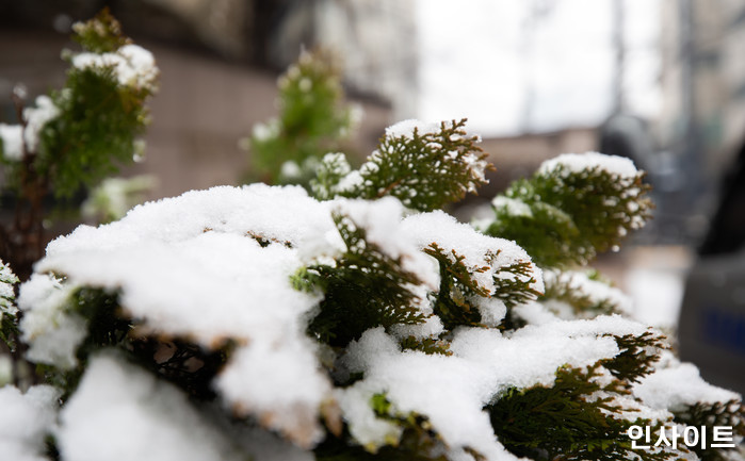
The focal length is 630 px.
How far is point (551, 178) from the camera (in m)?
0.337
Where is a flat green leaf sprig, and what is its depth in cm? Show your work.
Location: (411, 166)
Edges: (311, 181), (484, 155)
Size in the image = sqrt((484 - 311)^2 + (181 - 155)^2) = 175 px
Real size ≈ 8.0 cm
Distance = focal length * real size / size in the image = 630 * 8.0 / 175 = 28.8 cm
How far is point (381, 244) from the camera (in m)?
0.212
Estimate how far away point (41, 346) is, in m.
0.213
